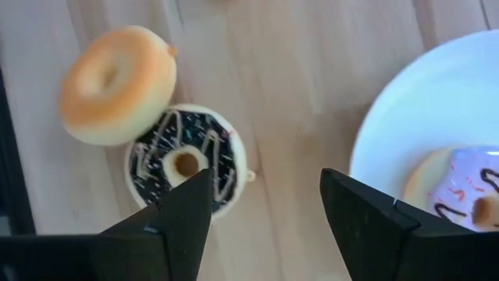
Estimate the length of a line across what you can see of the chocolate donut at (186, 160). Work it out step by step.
True span ≈ 7.8 cm
Opposite edges: (128, 151), (245, 164)
Apparent span = √((245 - 128)² + (164 - 151)²) = 118 px
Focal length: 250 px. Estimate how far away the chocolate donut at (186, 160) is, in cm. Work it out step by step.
Distance = focal length · true span / apparent span = 250 · 7.8 / 118 = 16.5 cm
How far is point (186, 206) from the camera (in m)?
0.072
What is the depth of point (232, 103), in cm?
19.0
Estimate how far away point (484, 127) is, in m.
0.173
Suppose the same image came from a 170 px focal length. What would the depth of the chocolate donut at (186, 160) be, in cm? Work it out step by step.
Distance = focal length · true span / apparent span = 170 · 7.8 / 118 = 11.2 cm
